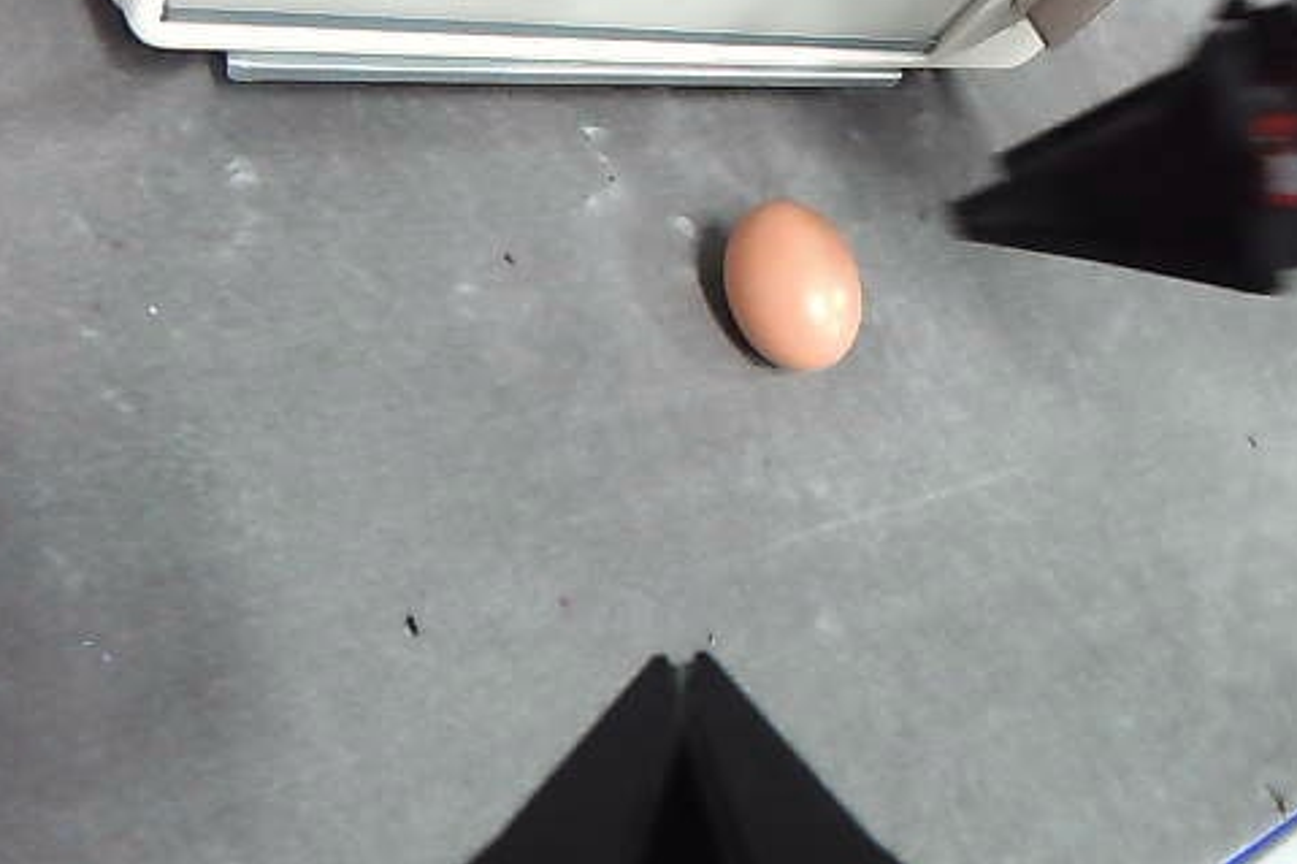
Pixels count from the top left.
[request] Is the width of the egg above 10 cm? (yes/no)
[reply] No.
[request] For this image, determine the depth of the egg. Roughly is fine.
[reply] 39 cm.
